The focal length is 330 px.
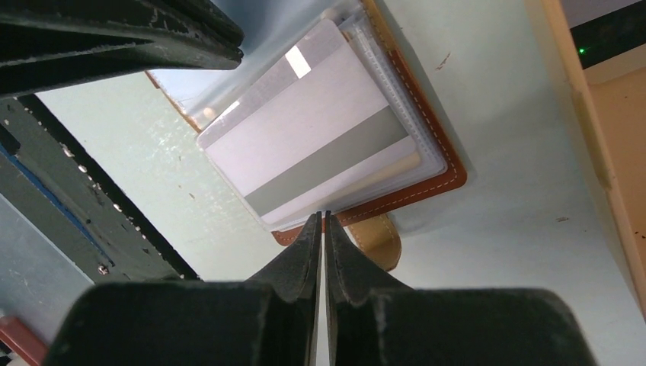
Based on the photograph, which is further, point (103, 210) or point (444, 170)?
point (103, 210)

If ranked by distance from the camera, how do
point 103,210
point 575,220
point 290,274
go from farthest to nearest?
point 103,210
point 575,220
point 290,274

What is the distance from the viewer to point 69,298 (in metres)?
0.347

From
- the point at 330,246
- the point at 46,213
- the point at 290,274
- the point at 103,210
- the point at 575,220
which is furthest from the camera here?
the point at 46,213

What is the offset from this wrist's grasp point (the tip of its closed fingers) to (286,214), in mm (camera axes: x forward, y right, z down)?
(6, -17, -2)

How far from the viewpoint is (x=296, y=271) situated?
8.2 cm

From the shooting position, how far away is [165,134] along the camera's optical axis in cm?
17.7

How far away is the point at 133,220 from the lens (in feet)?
0.761

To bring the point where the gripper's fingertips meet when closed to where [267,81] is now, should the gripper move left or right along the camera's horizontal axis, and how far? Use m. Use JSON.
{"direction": "left", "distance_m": 0.020}

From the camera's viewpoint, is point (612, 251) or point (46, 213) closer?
point (612, 251)

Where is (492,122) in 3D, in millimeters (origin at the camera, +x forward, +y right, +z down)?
(116, 59, -22)

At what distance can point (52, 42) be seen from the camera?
0.082 metres

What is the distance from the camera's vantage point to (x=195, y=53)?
0.101m

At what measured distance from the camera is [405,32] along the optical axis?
0.363 feet

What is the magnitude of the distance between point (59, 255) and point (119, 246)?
9.5cm

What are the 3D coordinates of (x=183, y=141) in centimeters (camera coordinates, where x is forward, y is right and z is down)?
(17.4, -7.6, -2.2)

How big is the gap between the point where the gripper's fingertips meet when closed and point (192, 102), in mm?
82

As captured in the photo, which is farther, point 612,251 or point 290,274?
point 612,251

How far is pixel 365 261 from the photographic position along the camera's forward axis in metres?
0.091

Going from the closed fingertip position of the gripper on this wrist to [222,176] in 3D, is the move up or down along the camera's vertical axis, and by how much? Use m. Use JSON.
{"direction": "up", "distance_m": 0.020}

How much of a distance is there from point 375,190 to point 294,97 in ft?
0.152

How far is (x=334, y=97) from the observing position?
11.1cm

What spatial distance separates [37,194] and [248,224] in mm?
191

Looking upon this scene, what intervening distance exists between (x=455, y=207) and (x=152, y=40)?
0.405 ft

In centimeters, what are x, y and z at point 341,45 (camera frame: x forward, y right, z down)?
(10.2, 0.5, -4.3)

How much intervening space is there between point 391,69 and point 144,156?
0.156m

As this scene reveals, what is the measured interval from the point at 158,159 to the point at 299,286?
0.500ft
